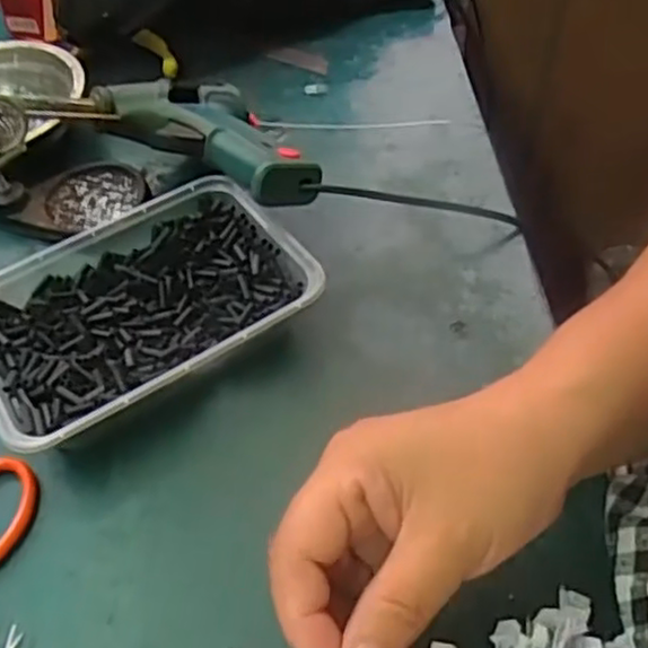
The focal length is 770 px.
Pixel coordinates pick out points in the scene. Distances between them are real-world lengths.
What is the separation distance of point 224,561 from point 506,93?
28.61 inches

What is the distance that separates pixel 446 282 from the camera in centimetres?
41.6

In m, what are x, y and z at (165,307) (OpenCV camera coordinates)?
(-0.084, -0.009, 0.403)

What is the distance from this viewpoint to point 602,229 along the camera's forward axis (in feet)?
3.471

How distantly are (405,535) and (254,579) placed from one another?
0.365 ft

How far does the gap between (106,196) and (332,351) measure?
0.182m

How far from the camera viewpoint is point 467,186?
18.09 inches

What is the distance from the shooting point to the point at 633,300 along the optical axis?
312 millimetres

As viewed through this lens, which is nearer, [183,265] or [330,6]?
[183,265]

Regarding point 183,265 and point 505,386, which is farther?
point 183,265

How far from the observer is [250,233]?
40.8 centimetres

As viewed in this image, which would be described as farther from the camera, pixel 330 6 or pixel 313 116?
pixel 330 6

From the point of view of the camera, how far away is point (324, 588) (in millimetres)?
245

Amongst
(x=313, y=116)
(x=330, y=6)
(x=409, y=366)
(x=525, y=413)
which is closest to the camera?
(x=525, y=413)

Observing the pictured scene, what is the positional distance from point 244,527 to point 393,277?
0.160 metres

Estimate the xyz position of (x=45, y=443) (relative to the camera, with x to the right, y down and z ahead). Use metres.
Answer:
(-0.119, 0.050, 0.328)

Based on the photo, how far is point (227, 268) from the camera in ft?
1.334

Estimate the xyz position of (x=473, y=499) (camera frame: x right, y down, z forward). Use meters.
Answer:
(0.046, 0.054, 0.244)

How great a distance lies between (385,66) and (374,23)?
0.055 metres

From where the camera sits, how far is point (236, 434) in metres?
0.369

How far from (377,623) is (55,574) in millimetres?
157

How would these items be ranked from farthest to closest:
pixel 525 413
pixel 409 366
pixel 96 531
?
pixel 409 366 → pixel 96 531 → pixel 525 413

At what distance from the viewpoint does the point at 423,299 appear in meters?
0.411
